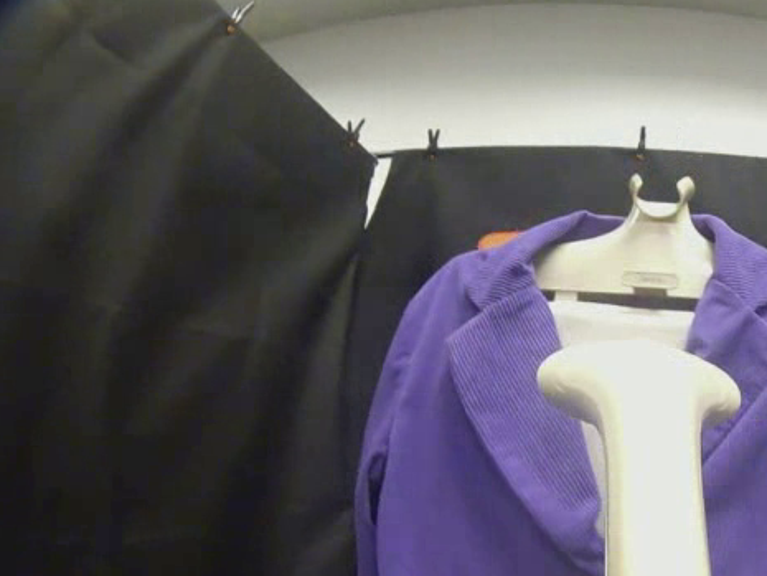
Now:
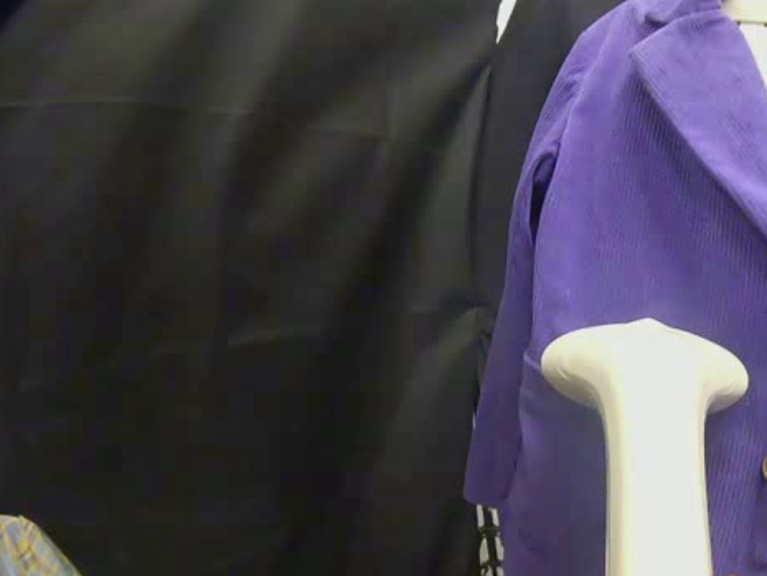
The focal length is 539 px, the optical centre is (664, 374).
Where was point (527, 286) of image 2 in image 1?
[373, 569]
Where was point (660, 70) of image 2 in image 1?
[470, 375]
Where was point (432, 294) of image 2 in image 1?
[305, 494]
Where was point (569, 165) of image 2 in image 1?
[399, 465]
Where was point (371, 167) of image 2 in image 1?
[242, 369]
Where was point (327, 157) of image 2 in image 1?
[202, 359]
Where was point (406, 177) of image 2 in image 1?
[275, 379]
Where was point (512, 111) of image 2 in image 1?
[377, 309]
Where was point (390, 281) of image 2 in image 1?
[264, 483]
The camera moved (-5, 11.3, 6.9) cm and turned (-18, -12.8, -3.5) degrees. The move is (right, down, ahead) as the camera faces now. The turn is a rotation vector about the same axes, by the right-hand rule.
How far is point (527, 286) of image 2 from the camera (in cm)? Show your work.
Same point in image 1: (373, 569)
Lens distortion: too large to triangulate
Depth ≈ 37.7 cm
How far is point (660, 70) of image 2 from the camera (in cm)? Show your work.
Same point in image 1: (470, 375)
Lens distortion: too large to triangulate
Depth ≈ 32.4 cm
